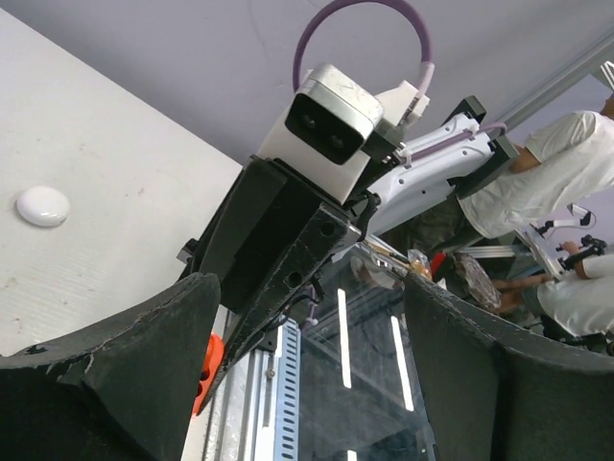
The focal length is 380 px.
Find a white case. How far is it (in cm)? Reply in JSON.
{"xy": [42, 206], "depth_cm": 41.3}
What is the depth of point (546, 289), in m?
2.26
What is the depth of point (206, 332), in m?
0.14
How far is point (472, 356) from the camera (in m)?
0.08
